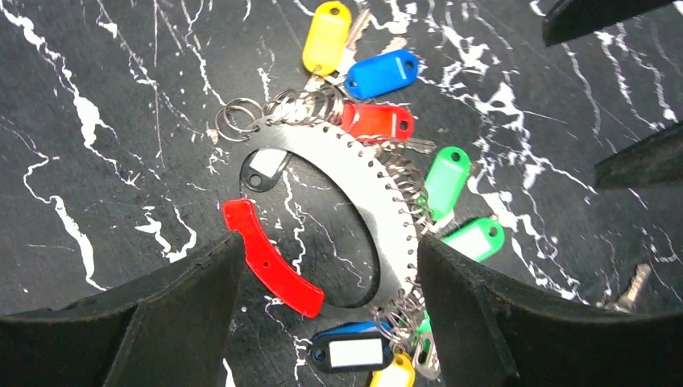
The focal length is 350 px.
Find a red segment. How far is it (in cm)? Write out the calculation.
Position in the image: (295, 290)
Opposite edges: (224, 202), (316, 316)
Size in the image = √((316 − 224)² + (316 − 202)²) = 146 px
Real size ≈ 8.2 cm
Distance = focal length × real size ÷ size in the image = 350 × 8.2 ÷ 146 = 19.7 cm
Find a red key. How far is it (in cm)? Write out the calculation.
Position in the image: (385, 120)
Opposite edges: (341, 118), (413, 124)
Size in the image = √((413 − 341)² + (124 − 118)²) = 72 px
Real size ≈ 4.3 cm
Distance = focal length × real size ÷ size in the image = 350 × 4.3 ÷ 72 = 20.9 cm
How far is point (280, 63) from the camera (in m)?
0.207
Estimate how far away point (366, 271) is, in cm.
20.8
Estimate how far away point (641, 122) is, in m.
0.235
